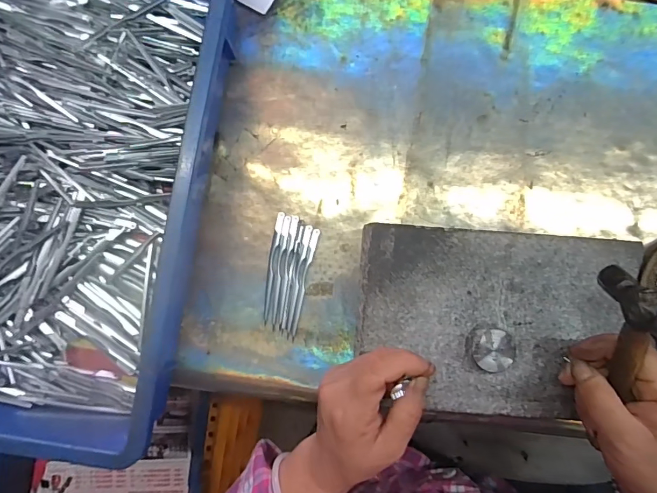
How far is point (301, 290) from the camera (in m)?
0.41
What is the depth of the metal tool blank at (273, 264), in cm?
41.7
